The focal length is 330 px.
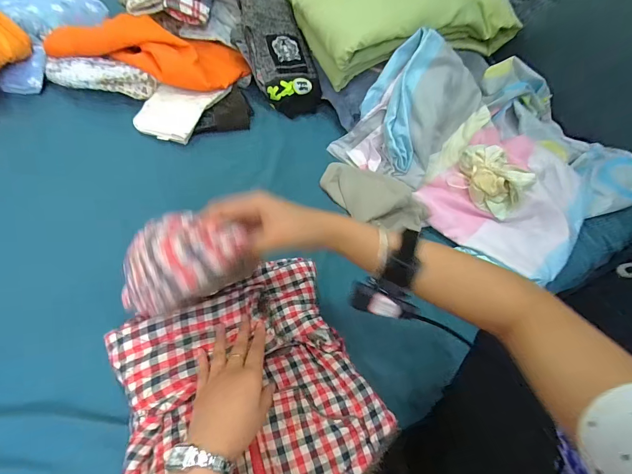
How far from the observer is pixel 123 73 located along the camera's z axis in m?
0.713

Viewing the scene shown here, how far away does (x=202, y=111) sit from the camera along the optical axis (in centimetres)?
70.5

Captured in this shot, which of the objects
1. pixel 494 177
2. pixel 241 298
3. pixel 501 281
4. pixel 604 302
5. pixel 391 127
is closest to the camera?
pixel 501 281

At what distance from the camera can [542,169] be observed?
2.077 feet

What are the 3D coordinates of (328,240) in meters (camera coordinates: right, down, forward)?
(0.013, 0.004, 0.329)

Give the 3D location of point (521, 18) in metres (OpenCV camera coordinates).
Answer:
(0.467, -0.495, 0.740)

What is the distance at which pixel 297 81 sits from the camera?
743 mm

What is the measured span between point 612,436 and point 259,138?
2.336ft

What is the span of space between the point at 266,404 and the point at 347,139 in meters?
0.544

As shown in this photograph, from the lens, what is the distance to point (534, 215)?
58.1 centimetres

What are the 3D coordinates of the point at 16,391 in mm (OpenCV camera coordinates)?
(-404, 208, 440)

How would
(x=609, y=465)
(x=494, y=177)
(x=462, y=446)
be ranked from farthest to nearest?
(x=494, y=177) → (x=462, y=446) → (x=609, y=465)

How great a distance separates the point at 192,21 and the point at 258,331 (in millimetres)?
737

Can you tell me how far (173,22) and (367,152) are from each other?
625 millimetres

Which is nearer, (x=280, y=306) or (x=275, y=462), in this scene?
(x=275, y=462)

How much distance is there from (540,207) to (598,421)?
47.0cm

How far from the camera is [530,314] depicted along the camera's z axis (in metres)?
0.279

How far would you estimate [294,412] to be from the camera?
0.391 metres

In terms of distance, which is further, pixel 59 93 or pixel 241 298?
pixel 59 93

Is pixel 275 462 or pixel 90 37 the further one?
pixel 90 37

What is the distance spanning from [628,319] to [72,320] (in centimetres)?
107.4

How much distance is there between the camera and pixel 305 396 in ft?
1.319

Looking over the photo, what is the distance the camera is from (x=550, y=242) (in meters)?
0.571
